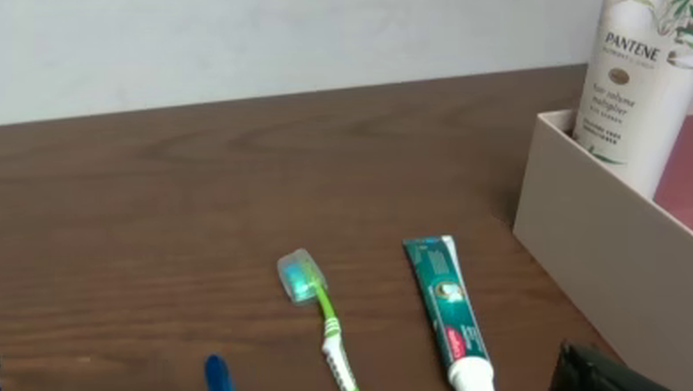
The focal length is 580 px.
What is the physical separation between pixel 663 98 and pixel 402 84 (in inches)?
14.54

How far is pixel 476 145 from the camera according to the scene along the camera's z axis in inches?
21.02

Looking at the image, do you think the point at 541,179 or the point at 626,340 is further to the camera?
the point at 541,179

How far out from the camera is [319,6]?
1.937 feet

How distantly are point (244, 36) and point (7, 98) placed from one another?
0.258 metres

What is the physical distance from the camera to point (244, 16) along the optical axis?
0.576m

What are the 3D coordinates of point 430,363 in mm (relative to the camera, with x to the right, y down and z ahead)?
(44, 91, 324)

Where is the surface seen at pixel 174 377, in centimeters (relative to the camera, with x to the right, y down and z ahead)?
(-9.4, 9.9, 30.6)

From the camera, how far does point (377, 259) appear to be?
0.397 metres

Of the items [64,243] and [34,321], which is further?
[64,243]

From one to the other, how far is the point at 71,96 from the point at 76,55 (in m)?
0.046

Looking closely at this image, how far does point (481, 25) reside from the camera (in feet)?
2.135

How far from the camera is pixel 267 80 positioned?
62.0cm

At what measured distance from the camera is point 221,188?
1.536ft

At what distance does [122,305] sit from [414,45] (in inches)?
16.98

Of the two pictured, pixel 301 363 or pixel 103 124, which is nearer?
pixel 301 363

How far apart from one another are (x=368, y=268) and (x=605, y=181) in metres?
0.149

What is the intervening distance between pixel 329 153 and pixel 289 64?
0.487 ft

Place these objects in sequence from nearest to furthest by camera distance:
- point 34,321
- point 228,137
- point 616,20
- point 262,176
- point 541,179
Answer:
point 616,20, point 34,321, point 541,179, point 262,176, point 228,137

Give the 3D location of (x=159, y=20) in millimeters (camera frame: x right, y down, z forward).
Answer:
(-189, -177, 555)

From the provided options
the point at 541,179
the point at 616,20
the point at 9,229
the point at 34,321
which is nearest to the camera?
the point at 616,20

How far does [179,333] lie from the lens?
333 mm

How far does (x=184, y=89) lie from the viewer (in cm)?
60.0
